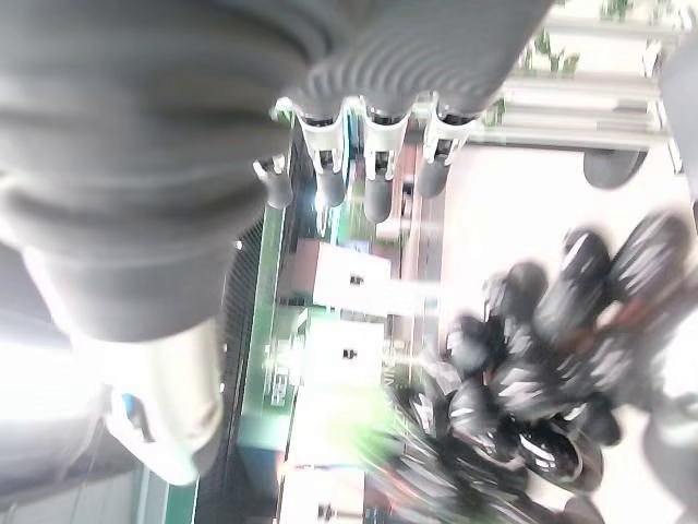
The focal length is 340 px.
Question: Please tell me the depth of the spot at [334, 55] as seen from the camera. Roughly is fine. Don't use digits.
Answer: six centimetres

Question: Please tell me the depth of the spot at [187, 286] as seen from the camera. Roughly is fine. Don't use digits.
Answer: seven centimetres

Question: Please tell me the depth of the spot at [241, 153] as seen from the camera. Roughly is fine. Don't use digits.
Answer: six centimetres

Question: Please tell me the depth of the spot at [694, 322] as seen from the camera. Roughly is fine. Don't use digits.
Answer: fourteen centimetres

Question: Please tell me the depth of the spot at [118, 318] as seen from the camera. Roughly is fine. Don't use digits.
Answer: seven centimetres

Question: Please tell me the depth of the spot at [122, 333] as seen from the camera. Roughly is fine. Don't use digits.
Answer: seven centimetres

